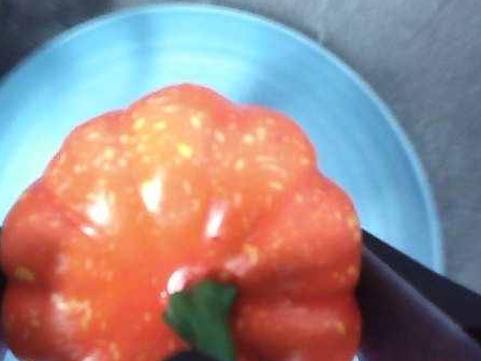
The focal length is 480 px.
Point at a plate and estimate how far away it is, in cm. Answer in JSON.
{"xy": [184, 49], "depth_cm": 21.9}
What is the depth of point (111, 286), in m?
0.089
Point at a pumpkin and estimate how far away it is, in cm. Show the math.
Pixel: (184, 236)
Endpoints: (0, 237), (361, 237)
Size in the image = 361 − 0 = 361 px
Real size ≈ 7.4 cm
Distance from the camera = focal length × real size ÷ size in the image = 480 × 7.4 ÷ 361 = 9.8 cm
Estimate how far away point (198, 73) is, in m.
0.222
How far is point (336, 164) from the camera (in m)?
0.207
